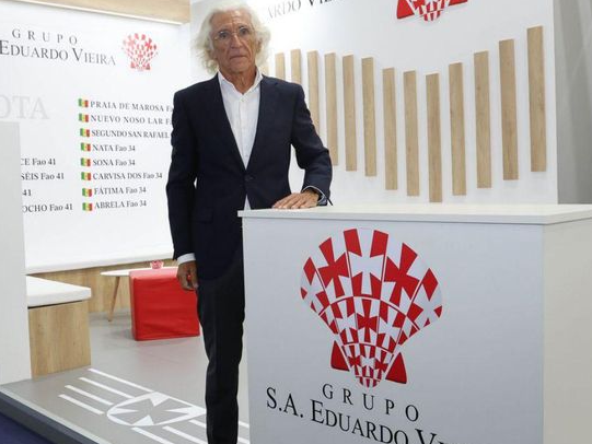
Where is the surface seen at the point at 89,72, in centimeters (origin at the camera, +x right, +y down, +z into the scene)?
(-183, -133, 615)

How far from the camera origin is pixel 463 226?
1.43 m

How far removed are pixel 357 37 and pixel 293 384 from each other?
426 cm

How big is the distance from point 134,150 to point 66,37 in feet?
3.79

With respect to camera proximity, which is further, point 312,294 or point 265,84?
point 265,84

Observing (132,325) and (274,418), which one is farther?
(132,325)

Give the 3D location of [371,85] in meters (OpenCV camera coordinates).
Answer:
(0.58, -1.05, 5.50)

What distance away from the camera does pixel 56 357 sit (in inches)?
159

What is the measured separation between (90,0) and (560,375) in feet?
18.5

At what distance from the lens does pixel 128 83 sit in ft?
21.2

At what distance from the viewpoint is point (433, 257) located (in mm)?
1488

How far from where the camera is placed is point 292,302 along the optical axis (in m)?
1.79

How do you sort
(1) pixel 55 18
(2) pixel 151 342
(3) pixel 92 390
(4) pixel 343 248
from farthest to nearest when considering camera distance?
1. (1) pixel 55 18
2. (2) pixel 151 342
3. (3) pixel 92 390
4. (4) pixel 343 248

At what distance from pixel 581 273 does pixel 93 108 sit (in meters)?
5.39

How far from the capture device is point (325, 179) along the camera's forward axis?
224cm

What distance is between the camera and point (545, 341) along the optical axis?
134 centimetres

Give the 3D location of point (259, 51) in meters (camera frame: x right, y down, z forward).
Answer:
(-0.12, -0.55, 2.27)

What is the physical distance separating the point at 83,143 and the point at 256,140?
4306 mm

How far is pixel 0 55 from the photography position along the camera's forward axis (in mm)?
5549

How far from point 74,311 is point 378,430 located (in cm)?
294

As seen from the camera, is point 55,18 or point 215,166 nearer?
point 215,166

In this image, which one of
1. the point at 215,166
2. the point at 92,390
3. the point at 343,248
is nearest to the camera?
the point at 343,248

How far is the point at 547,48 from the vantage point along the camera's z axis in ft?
15.2
